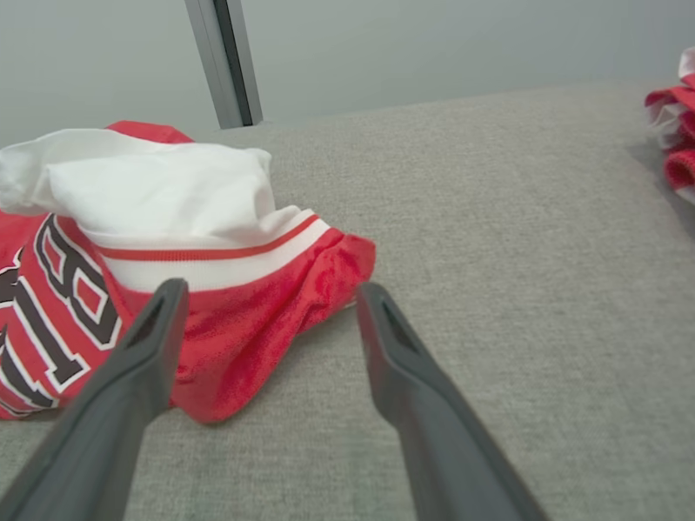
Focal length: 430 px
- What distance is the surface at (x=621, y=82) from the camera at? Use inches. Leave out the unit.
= 14.0
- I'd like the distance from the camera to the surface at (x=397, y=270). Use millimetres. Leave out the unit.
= 193
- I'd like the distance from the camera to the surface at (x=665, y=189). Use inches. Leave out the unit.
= 9.1
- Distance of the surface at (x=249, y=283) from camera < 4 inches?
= nope
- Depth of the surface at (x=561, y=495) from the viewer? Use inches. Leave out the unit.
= 5.0
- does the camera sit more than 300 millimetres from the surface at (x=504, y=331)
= nope
